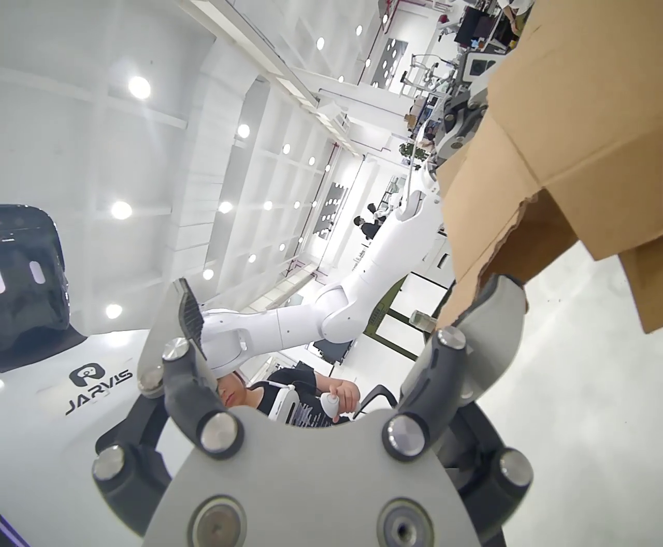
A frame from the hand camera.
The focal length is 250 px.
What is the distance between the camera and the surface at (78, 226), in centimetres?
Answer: About 307.5cm from the camera.
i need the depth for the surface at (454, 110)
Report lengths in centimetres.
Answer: About 23.8cm.
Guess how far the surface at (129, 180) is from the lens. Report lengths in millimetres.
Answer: Depth: 3439mm.
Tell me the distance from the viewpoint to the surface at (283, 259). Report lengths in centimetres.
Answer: Maybe 708.0cm.
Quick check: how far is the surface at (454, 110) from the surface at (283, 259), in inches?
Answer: I'd say 274.4in.
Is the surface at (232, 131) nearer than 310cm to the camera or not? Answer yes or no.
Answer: no
